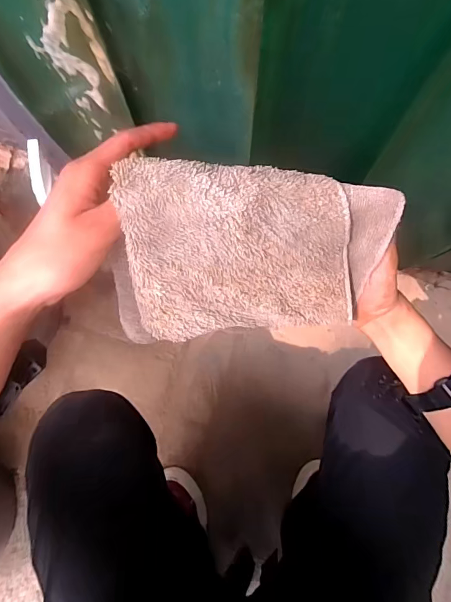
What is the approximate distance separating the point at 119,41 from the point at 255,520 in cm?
79.2

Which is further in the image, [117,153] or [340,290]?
[340,290]

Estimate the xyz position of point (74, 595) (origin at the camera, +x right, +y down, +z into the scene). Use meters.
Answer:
(-0.153, 0.294, 0.461)

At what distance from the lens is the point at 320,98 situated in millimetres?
334

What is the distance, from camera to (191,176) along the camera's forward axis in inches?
9.88

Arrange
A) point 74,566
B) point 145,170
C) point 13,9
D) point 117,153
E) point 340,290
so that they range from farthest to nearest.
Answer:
point 74,566
point 13,9
point 340,290
point 117,153
point 145,170

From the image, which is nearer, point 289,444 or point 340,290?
point 340,290

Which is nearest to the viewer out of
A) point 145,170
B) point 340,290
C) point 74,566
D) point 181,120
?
point 145,170

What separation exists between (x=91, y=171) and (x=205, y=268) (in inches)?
4.14

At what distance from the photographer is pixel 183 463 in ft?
2.738

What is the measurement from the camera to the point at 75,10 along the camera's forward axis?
13.19 inches

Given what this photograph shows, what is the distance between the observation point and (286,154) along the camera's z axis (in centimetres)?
39.8

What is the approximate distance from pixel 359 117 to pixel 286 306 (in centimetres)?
18.7

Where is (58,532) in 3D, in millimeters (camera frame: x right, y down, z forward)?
(-171, 232, 456)

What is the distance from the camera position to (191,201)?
25.5cm

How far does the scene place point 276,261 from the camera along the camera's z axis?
295 mm

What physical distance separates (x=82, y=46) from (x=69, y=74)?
73 mm

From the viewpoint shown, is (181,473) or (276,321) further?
(181,473)

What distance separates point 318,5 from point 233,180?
0.461 ft

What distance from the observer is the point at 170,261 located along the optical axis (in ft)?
0.934

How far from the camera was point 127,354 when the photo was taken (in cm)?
84.9

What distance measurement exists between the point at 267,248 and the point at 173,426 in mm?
639

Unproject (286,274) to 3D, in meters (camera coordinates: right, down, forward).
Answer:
(0.047, -0.022, 0.307)
